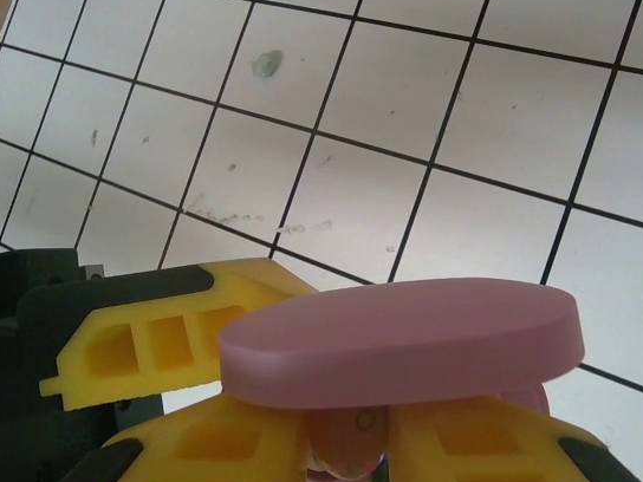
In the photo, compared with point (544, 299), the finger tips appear lower.
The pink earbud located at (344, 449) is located 1.1 cm from the end effector's fingertips.
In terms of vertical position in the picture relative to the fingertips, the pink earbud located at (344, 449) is further down.
